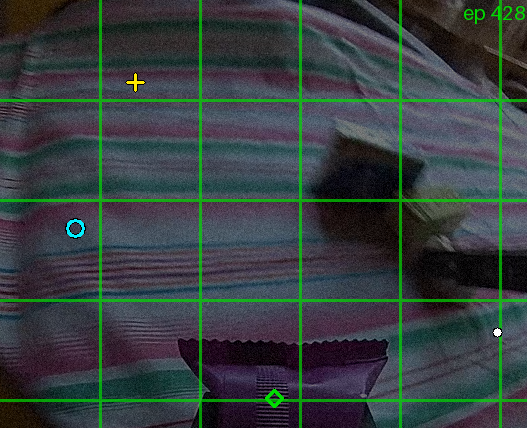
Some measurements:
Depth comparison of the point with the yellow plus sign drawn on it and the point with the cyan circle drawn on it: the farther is the point with the yellow plus sign drawn on it.
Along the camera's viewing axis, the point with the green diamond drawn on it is 91 mm out.
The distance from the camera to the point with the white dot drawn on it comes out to 268 mm.
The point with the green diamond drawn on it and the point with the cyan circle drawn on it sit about 187 mm from each other.
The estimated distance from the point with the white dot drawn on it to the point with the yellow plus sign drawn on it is 370 mm.
